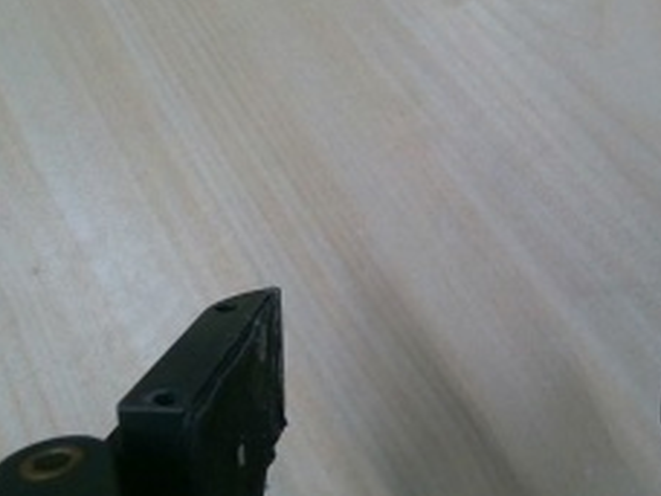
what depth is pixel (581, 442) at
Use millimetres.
Approximately 122 millimetres.
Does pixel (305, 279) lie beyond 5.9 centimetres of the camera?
Yes.
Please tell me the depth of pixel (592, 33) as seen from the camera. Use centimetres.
Somewhere near 14.6 centimetres.
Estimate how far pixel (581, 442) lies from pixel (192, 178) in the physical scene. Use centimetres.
The distance is about 10.6 centimetres.
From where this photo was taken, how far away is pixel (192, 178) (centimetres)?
Its depth is about 15.6 centimetres.
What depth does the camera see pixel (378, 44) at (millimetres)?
Estimated at 157 millimetres.
